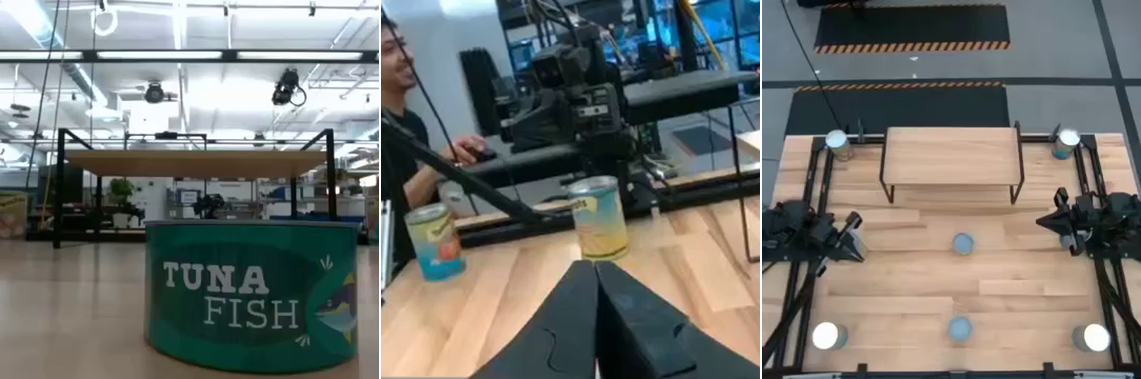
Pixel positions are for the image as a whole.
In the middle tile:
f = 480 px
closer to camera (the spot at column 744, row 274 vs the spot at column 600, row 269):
the spot at column 600, row 269
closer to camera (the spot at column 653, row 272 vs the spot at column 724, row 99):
the spot at column 653, row 272
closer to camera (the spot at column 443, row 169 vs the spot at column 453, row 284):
the spot at column 453, row 284
